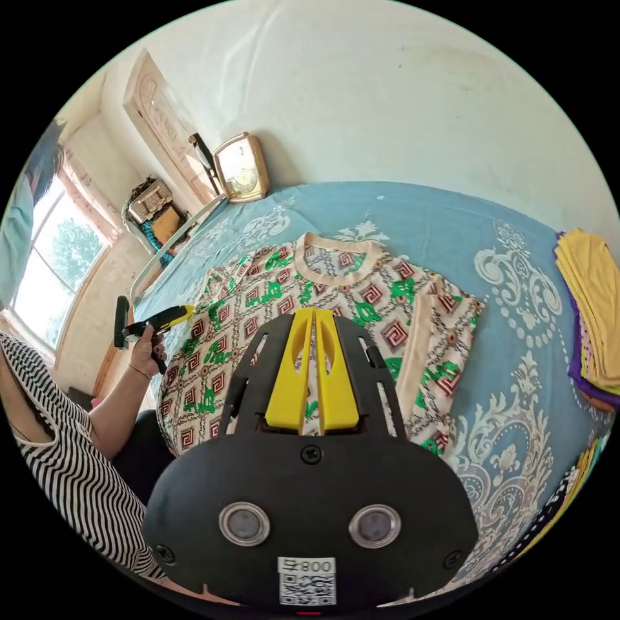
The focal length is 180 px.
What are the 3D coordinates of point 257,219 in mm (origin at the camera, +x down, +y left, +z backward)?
(-417, 242, -703)

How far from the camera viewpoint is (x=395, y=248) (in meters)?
0.372

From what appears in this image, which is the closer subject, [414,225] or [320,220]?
[414,225]

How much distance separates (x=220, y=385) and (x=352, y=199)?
2.178 ft

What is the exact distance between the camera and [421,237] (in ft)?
1.186

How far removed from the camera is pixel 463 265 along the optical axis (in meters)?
0.291

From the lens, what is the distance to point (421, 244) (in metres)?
0.352

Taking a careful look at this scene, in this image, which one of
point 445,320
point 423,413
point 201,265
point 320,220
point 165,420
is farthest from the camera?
point 201,265

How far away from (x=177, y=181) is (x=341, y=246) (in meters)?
2.315

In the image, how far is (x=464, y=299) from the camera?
256 millimetres

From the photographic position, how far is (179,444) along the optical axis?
0.273 metres

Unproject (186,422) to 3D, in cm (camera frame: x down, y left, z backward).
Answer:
(24.0, 28.3, -30.5)

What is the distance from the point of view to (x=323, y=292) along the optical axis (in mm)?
374

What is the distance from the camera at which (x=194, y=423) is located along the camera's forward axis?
0.985 feet

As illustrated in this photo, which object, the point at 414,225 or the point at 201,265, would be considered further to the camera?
the point at 201,265

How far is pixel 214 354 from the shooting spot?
386 millimetres

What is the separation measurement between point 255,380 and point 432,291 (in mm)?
332

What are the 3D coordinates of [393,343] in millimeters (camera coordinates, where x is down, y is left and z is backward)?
(46, -129, -271)

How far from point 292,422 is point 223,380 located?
352mm

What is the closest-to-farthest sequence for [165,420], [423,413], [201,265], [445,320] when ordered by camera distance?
[423,413]
[445,320]
[165,420]
[201,265]

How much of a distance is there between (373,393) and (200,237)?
116.3cm

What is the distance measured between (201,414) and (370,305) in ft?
1.368

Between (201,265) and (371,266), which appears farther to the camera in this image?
(201,265)
